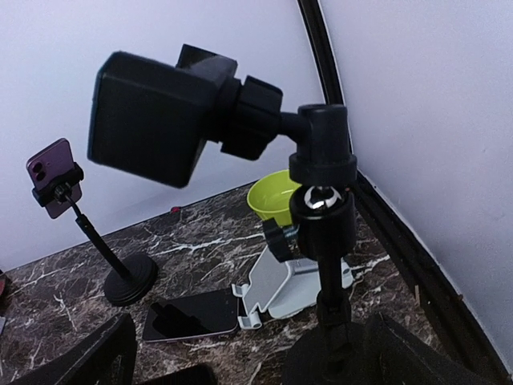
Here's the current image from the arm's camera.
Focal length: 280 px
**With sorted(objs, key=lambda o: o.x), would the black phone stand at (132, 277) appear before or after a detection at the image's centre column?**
Before.

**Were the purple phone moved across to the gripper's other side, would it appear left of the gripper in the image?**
No.

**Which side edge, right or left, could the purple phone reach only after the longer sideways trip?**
Right.

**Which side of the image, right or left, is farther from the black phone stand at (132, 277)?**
Right.

